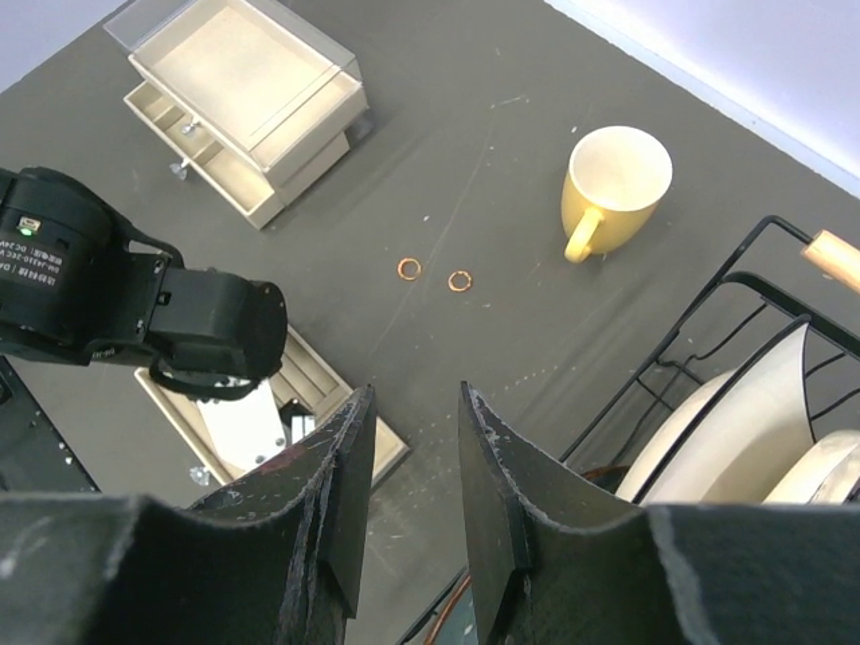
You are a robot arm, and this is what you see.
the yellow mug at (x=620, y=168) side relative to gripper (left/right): right
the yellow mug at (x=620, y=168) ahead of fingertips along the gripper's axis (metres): 0.32
